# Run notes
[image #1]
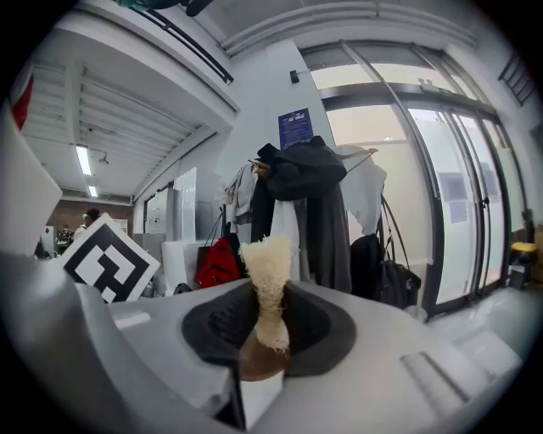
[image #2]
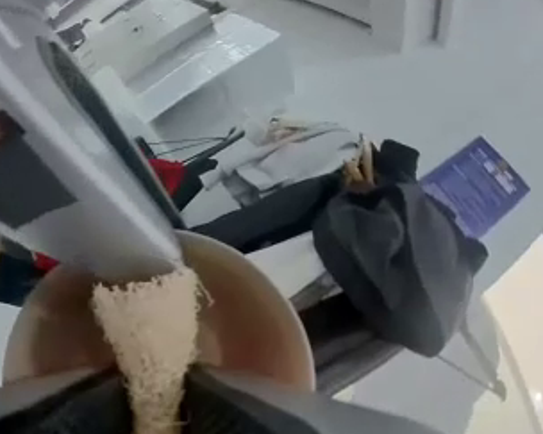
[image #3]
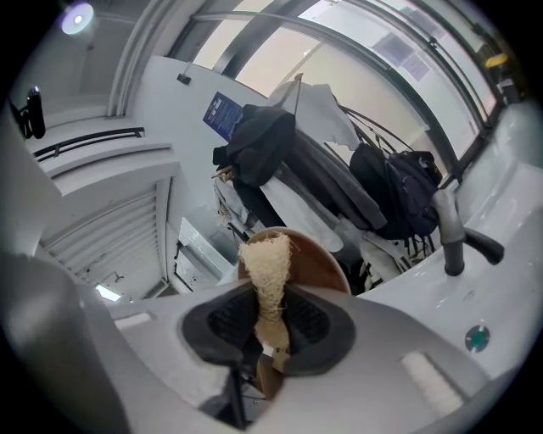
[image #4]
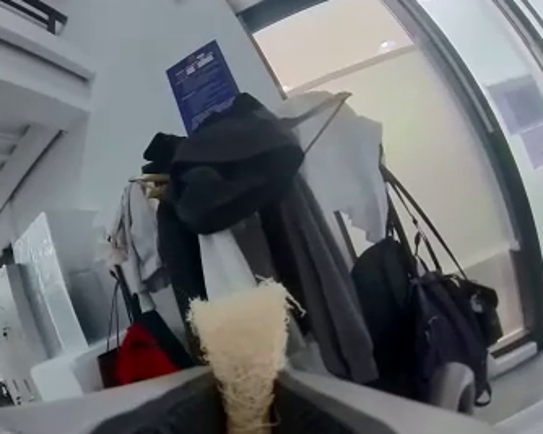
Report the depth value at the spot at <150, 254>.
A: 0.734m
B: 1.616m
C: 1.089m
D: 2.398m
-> A
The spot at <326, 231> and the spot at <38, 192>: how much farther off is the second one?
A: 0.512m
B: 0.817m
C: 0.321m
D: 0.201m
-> B
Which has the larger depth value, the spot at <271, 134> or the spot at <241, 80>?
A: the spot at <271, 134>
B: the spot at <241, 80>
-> B
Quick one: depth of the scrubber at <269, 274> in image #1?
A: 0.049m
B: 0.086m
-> B
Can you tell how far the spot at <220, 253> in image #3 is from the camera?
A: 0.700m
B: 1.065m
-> B
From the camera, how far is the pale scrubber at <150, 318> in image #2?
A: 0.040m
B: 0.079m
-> B
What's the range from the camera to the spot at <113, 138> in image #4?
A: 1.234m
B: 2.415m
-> A
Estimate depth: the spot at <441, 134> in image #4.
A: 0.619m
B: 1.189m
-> B
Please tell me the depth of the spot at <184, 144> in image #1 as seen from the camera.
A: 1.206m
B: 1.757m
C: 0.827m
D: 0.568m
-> B
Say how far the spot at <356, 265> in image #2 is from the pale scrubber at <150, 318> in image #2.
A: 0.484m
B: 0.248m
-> A
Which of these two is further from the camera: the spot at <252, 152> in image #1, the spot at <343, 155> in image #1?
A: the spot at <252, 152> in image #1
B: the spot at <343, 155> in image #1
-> A
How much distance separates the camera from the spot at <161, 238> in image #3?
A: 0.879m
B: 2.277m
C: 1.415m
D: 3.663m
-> B
